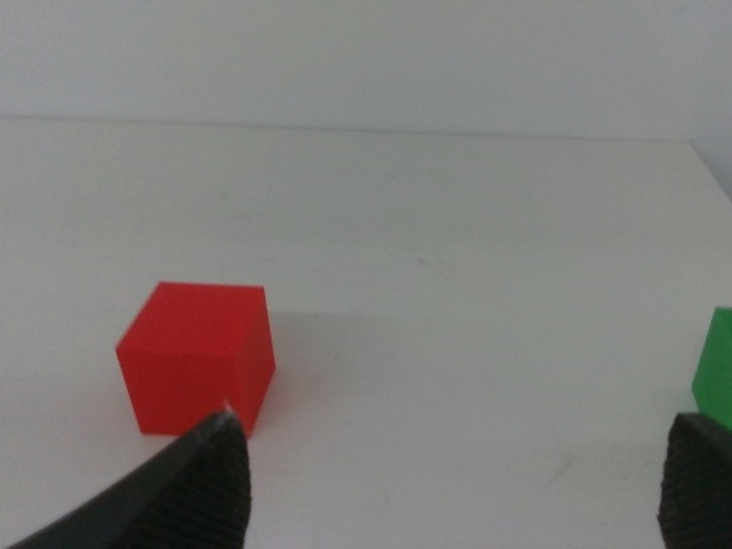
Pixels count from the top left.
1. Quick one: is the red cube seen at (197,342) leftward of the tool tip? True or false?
true
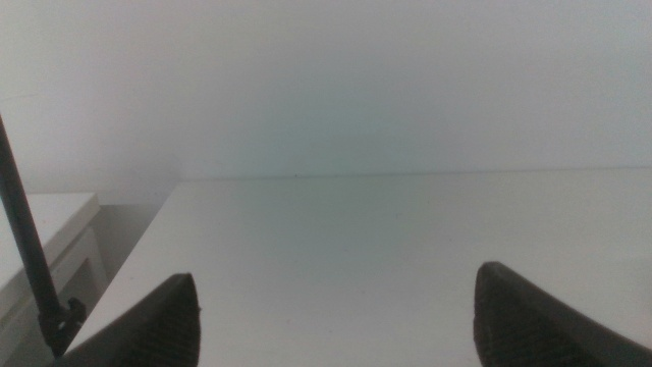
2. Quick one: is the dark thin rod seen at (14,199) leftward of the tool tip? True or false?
true
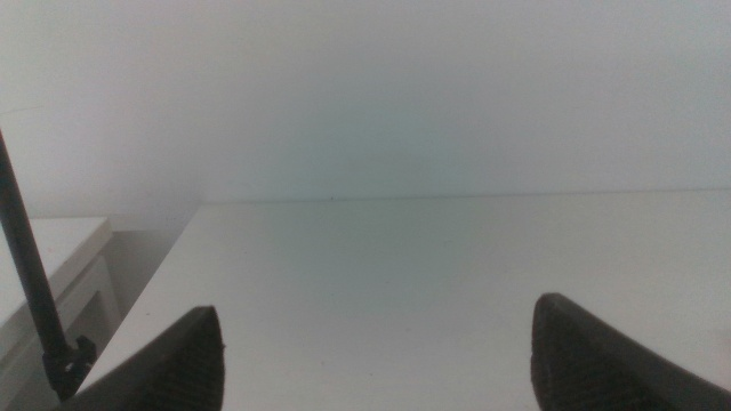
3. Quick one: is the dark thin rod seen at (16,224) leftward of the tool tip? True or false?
true
